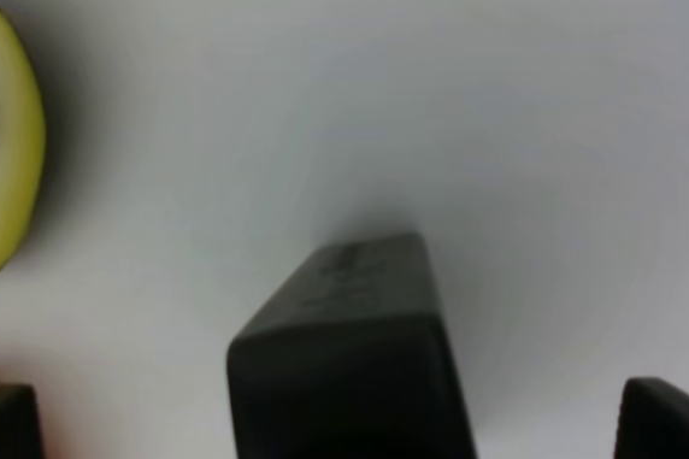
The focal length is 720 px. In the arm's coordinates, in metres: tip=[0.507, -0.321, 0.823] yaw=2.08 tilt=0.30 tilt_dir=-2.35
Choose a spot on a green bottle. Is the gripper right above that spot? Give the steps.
Green bottle: at (347, 375)
Going straight down, the gripper lands at: (337, 422)
Error right in the picture ≈ 0.002 m
Error up in the picture ≈ 0.014 m
Picture right, in the arm's axes = (cos(yaw), sin(yaw)) = (cos(2.08), sin(2.08)) = (-0.487, 0.873)
Picture up, in the arm's axes = (-sin(yaw), cos(yaw)) = (-0.873, -0.487)
Move = error right × picture right + error up × picture up = 0.002 × (-0.487, 0.873) + 0.014 × (-0.873, -0.487) = (-0.013, -0.005) m
New position = tip + move = (0.507, -0.321) + (-0.013, -0.005) = (0.494, -0.326) m
Length of the move = √((-0.013)² + (-0.005)²) = 0.014 m
Lined up (within 0.02 m)? 0.014 < 0.02, so yes
